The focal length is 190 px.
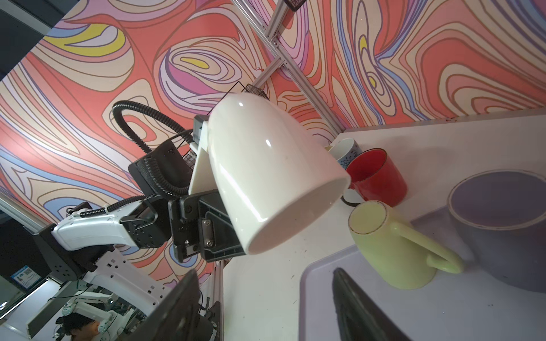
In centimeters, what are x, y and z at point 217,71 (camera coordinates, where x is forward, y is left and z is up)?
(72.7, 17.0, 35.1)

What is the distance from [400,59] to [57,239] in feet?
2.602

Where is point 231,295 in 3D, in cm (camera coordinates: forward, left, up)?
(58.2, 9.2, -36.0)

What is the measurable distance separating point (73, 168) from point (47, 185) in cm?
10.3

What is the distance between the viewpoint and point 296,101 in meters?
0.805

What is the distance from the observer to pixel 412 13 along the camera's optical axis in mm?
370

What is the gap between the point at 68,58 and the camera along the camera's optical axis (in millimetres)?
632

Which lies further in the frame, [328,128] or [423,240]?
[328,128]

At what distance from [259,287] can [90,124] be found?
75.7 cm

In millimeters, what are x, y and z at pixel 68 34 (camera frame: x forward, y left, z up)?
(624, 634, 418)

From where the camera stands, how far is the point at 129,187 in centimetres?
71.7

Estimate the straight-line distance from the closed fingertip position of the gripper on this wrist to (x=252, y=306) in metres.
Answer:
0.470

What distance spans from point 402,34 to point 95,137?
94.2cm

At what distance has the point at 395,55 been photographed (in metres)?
0.448

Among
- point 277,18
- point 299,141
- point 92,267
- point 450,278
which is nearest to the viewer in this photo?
point 299,141

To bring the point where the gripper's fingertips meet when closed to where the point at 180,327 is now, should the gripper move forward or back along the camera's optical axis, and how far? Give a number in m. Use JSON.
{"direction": "back", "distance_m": 0.021}

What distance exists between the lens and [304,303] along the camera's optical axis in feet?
1.220

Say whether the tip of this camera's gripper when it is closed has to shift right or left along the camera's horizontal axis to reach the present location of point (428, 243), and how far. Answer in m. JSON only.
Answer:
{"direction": "right", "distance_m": 0.198}

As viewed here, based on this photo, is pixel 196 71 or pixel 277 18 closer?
pixel 277 18

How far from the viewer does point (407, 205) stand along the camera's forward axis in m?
0.355

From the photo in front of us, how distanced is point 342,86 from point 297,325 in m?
0.651

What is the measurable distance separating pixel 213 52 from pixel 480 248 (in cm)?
82.3

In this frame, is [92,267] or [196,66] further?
[196,66]

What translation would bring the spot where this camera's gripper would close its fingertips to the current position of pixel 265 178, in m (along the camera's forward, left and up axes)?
(0.012, -0.003, 0.046)

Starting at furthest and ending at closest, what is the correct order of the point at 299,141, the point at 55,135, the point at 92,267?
the point at 55,135 > the point at 92,267 > the point at 299,141

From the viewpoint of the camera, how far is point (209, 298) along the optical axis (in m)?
0.662

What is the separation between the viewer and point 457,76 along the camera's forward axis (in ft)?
1.248
